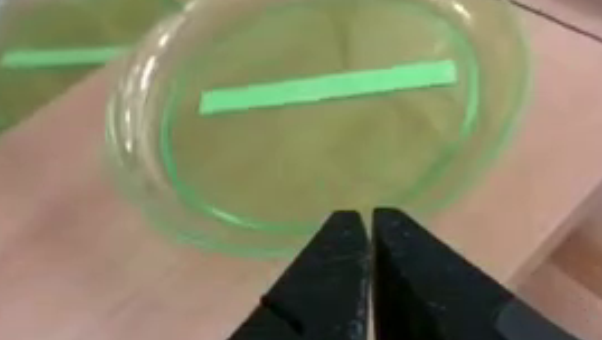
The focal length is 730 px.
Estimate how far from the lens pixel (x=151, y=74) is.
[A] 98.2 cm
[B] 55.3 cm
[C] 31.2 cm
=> C
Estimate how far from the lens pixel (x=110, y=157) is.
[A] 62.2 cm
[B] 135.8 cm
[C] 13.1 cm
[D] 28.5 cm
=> D
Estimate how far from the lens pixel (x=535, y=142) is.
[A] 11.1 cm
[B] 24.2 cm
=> B
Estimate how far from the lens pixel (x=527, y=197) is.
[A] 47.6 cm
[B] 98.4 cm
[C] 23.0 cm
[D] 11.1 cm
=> C
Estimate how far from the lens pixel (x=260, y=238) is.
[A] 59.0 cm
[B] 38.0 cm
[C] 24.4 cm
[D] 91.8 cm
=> C
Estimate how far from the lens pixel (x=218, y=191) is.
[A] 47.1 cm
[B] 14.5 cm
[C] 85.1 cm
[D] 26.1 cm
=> D
